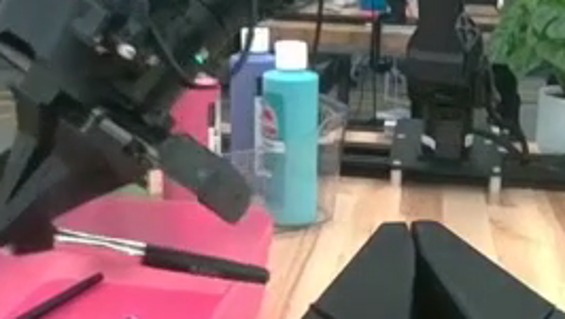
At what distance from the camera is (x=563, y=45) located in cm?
75.5

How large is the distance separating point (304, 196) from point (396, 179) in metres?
0.159

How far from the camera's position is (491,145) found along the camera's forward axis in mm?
773

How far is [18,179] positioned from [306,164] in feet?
1.040

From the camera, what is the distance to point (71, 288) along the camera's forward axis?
20.85 inches

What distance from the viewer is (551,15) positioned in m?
0.767

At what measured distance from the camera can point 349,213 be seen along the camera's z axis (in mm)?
681

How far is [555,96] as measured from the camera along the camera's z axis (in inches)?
31.55

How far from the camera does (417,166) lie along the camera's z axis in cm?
75.8

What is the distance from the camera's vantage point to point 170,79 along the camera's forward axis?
0.354 m

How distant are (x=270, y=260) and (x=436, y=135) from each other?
27.6 cm

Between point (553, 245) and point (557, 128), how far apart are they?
0.243 metres

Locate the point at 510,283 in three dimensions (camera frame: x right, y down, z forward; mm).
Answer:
(28, 15, 81)

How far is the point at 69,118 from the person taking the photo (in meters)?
0.337

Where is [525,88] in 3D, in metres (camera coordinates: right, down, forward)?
(0.306, -0.089, 0.834)

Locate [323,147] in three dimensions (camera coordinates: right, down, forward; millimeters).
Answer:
(41, -11, 641)
